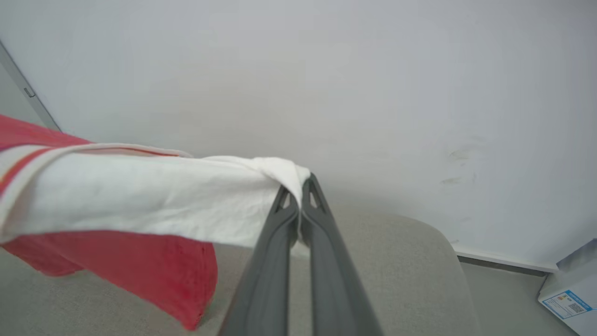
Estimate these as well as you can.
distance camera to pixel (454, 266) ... 46.4 cm
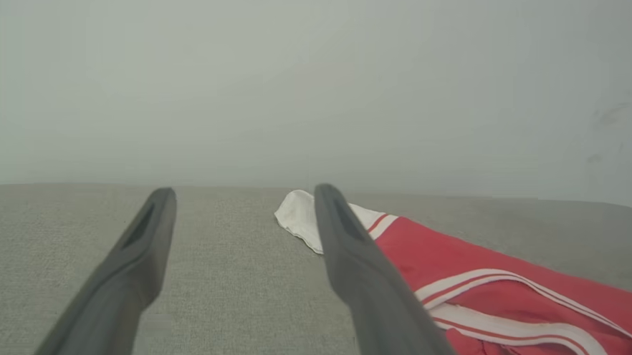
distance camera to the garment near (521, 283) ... 29.5 cm
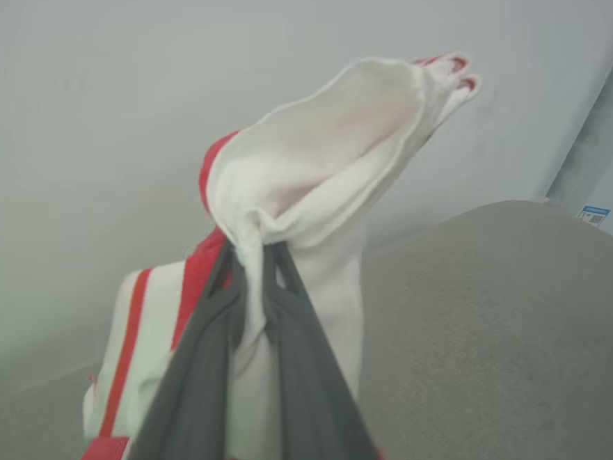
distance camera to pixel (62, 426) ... 28.5 cm
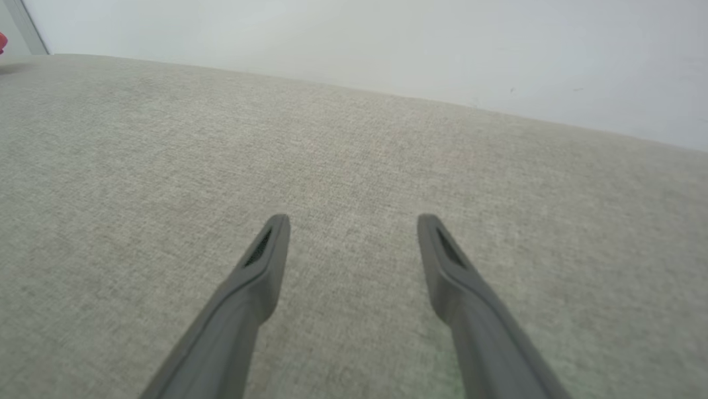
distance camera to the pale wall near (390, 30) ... 41.8 cm
